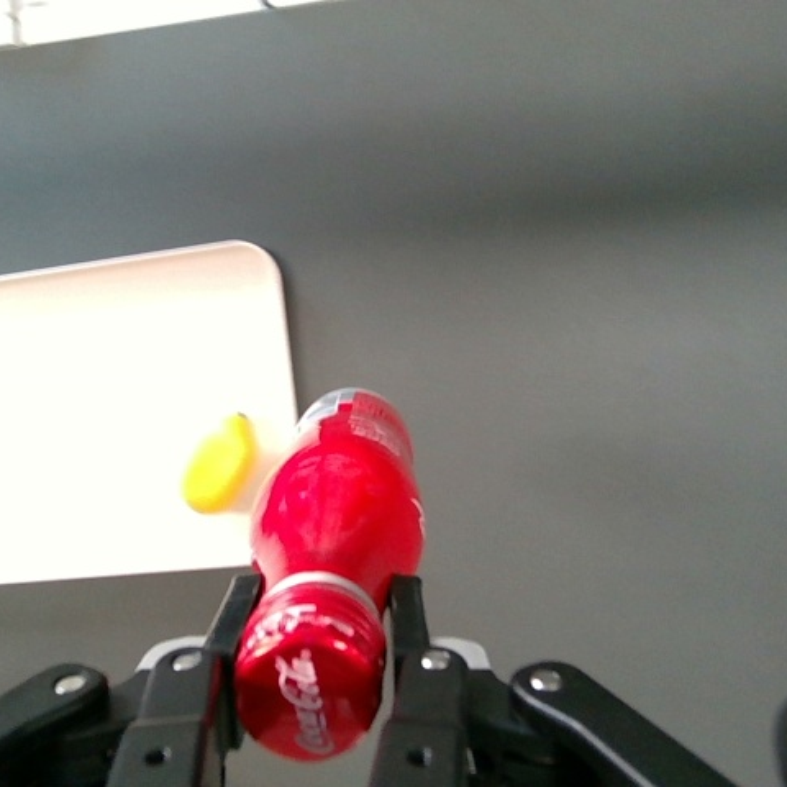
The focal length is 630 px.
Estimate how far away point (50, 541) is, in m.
0.536
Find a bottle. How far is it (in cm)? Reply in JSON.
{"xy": [335, 509], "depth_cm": 14.8}
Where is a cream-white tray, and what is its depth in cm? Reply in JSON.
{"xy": [23, 412], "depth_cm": 53.6}
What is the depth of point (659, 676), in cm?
48.8
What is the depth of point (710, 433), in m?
0.480
